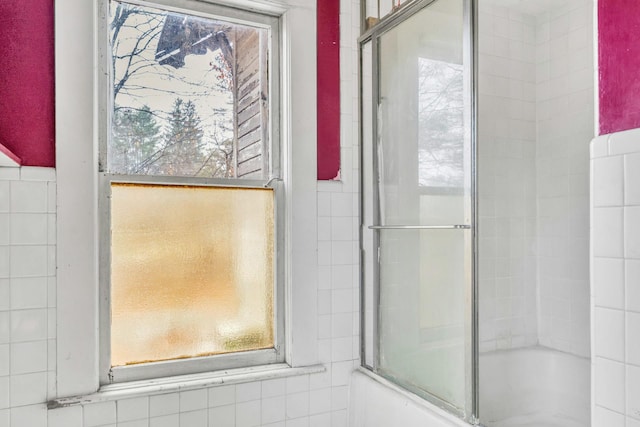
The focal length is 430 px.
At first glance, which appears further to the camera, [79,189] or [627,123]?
[79,189]

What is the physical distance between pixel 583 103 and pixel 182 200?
2.08 meters

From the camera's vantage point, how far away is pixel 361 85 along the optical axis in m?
2.04

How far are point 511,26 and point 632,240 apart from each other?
1.84 m

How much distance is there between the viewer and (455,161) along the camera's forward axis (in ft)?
5.06

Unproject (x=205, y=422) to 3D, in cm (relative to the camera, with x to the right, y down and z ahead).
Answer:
(-46, 83, 172)

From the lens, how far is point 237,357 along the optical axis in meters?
1.86

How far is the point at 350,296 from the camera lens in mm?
2020

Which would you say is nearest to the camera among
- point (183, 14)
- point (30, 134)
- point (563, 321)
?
point (30, 134)

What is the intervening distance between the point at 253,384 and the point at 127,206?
0.89m

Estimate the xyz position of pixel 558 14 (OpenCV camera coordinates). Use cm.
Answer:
(131, -109, 237)

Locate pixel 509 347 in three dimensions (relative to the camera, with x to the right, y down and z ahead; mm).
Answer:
(1038, 734, 2361)

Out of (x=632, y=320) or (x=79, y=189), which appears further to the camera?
(x=79, y=189)

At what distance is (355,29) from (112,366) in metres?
1.80

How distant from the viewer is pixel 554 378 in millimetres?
2320

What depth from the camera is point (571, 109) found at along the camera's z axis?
7.64 feet

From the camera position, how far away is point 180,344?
5.81 ft

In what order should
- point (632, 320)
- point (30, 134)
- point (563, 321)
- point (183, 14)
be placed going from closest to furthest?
point (632, 320), point (30, 134), point (183, 14), point (563, 321)

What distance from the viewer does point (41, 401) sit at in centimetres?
150

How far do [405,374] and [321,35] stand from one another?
1.53 m

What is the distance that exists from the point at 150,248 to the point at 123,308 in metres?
0.25

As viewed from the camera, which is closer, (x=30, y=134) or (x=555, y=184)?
(x=30, y=134)

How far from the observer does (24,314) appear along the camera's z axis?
4.90ft
